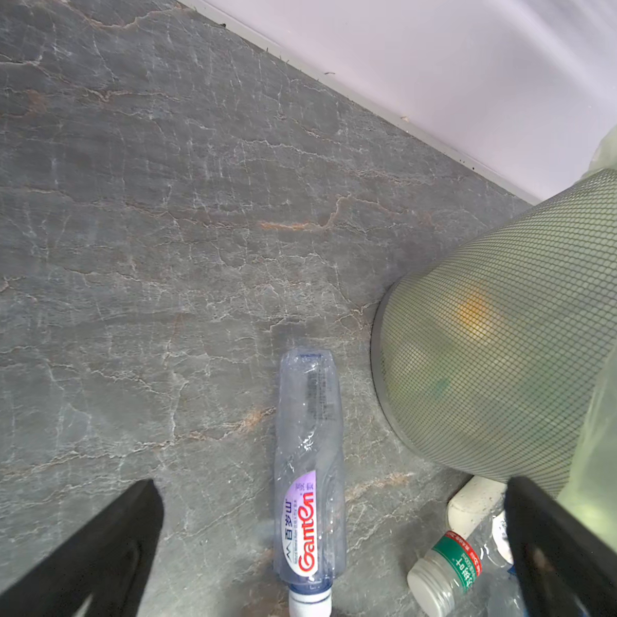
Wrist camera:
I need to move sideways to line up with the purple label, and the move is 16 millimeters to the left.
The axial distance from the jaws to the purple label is 104 millimeters.
